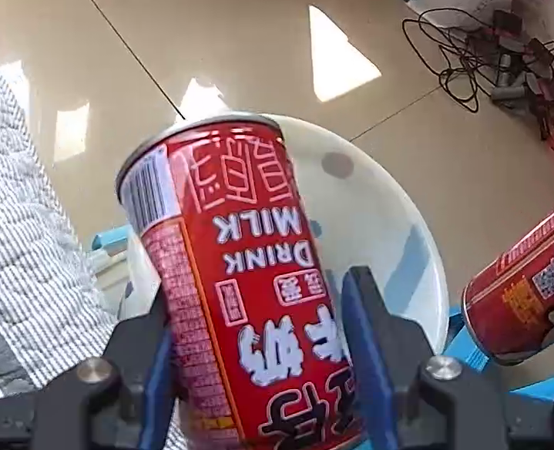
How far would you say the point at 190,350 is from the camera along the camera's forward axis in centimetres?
9.9

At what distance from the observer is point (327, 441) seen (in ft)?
0.314

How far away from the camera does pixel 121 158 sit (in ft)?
1.923

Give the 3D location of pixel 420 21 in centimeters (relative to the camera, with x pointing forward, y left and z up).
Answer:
(113.5, -38.6, 53.1)

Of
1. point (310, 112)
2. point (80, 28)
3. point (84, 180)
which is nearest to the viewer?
point (84, 180)

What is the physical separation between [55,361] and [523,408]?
19.7 cm

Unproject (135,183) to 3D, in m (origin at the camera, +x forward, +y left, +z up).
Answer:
(0.110, 0.034, 0.010)

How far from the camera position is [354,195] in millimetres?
320

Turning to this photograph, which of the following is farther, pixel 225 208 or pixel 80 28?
pixel 80 28

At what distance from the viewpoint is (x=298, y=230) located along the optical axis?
10.9 centimetres

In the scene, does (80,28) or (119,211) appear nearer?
(119,211)

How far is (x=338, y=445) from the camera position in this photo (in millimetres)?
97

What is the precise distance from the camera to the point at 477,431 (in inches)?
2.56

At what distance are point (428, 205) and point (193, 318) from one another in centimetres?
74.2

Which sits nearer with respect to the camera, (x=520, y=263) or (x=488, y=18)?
(x=520, y=263)

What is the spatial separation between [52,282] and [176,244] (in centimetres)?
14.9

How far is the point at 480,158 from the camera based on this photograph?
93.1 centimetres

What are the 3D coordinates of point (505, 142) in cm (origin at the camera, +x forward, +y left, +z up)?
(101.5, -54.1, 18.0)

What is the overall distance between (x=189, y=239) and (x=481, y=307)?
0.484 ft

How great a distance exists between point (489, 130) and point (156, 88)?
0.756 metres

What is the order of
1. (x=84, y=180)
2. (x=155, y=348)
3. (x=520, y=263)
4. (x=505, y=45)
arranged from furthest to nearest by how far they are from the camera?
(x=505, y=45) > (x=84, y=180) > (x=520, y=263) > (x=155, y=348)

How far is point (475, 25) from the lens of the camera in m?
1.135

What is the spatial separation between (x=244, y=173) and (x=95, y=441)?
6.5 cm
